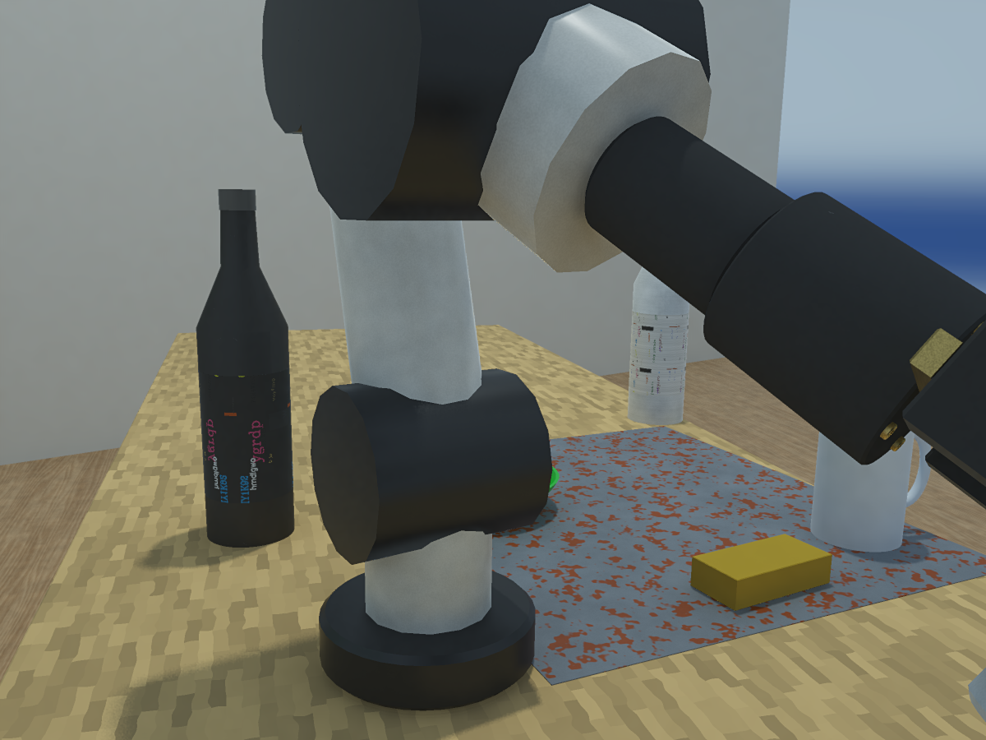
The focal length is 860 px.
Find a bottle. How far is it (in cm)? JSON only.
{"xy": [657, 353], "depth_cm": 114.1}
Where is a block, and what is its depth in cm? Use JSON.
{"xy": [760, 571], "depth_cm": 64.2}
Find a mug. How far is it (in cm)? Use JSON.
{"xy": [865, 496], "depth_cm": 73.5}
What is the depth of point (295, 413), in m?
1.194
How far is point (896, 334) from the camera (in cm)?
21.4
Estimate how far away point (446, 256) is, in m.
0.519
